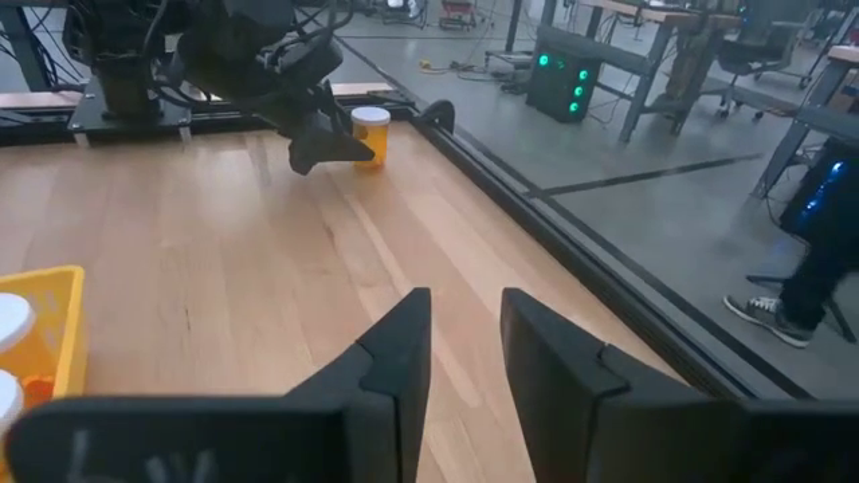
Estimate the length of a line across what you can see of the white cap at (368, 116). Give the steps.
Physical span ≈ 4.4 cm
Edges: (352, 116), (389, 116)
Apparent span = 389 − 352 = 37 px
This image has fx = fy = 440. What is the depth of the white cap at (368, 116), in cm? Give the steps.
Depth = focal length × physical span ÷ apparent span = 440 × 4.4 ÷ 37 = 52.3 cm
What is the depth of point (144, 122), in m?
0.51
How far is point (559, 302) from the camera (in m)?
0.36
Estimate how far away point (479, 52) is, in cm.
454.7
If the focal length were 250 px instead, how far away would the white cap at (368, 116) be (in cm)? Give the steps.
Depth = focal length × physical span ÷ apparent span = 250 × 4.4 ÷ 37 = 29.7 cm
